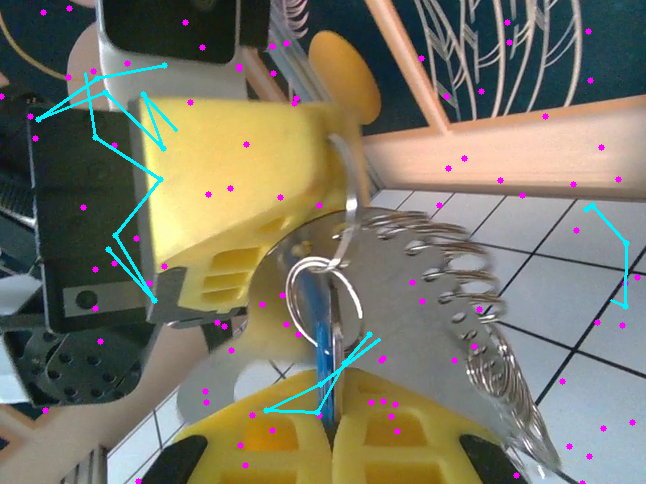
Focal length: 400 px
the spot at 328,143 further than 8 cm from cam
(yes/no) No
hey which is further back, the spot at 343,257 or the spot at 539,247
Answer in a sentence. The spot at 539,247 is farther.
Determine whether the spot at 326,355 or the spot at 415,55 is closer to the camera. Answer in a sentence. The spot at 326,355 is nearer the lens.
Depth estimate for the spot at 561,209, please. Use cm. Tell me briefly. 49.0 cm from the camera.
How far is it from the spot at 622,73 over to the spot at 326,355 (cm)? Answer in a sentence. My estimate is 46.1 cm.
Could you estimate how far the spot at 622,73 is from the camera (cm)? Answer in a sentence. The depth is 38.0 cm.
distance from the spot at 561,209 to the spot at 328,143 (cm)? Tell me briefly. ~51.7 cm
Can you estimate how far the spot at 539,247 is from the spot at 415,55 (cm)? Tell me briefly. Somewhere around 30.8 cm.
